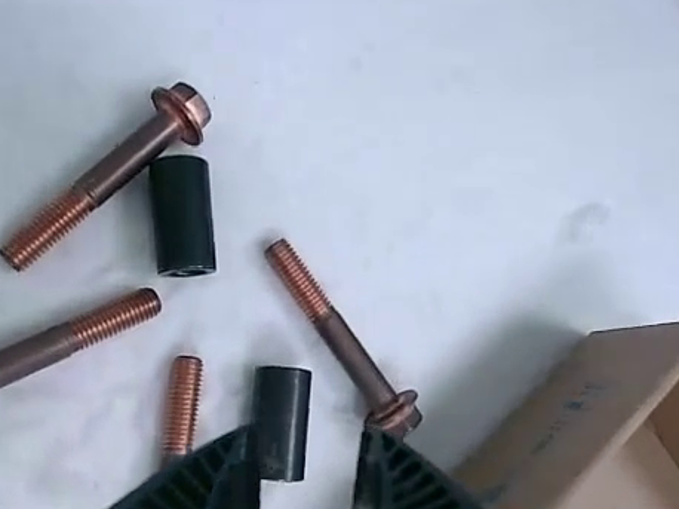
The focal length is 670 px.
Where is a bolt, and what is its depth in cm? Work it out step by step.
Position in the image: (341, 337)
Edges: (267, 260), (410, 430)
Apparent size = sqrt((410 - 267)^2 + (430 - 260)^2) = 222 px
Physical size: about 7.2 cm
Distance from the camera = focal length * physical size / apparent size = 670 * 7.2 / 222 = 21.7 cm
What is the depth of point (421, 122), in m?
0.242
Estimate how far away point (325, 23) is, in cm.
23.1
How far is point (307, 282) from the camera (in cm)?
21.2
